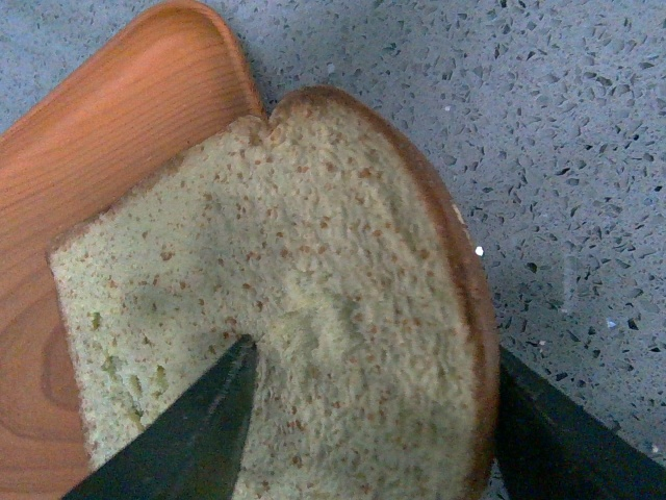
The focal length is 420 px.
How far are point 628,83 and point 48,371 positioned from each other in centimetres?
22.5

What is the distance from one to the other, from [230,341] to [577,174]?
0.318ft

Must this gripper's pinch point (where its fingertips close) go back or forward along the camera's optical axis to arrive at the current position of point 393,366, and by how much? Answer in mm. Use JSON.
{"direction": "back", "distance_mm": 18}

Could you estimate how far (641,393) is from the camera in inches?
3.75

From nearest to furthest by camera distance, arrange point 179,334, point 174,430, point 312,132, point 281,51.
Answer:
point 174,430 → point 312,132 → point 179,334 → point 281,51

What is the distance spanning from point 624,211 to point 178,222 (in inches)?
4.52

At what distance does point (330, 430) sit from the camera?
0.299 ft

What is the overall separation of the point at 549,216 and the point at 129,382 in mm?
130

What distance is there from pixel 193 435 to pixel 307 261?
0.042 meters

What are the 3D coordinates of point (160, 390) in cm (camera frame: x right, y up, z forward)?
(-5.0, -3.9, 12.0)

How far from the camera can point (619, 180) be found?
9.9cm

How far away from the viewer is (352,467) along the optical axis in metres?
0.089

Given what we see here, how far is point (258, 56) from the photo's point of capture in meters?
0.142

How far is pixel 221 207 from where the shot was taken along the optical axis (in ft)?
0.354

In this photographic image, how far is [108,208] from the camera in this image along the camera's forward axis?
134 millimetres

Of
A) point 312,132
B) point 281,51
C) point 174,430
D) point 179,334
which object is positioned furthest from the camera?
point 281,51

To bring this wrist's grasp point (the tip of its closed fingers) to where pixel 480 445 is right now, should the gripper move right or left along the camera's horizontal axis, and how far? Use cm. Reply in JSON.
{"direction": "right", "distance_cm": 1.9}

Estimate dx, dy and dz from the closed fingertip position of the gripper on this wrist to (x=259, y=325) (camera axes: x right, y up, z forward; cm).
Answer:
(-2.6, 0.5, 0.1)

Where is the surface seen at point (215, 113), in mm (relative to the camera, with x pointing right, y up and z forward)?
(-42, 51, 147)

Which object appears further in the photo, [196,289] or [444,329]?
[196,289]

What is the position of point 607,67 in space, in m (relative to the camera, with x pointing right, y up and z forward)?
(0.068, 0.046, 0.101)

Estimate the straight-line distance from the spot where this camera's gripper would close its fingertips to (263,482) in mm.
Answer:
41

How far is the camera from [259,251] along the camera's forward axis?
0.101 metres

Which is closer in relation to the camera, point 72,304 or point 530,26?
point 530,26

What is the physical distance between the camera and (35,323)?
0.587 ft

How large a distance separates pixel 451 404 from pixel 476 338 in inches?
0.53
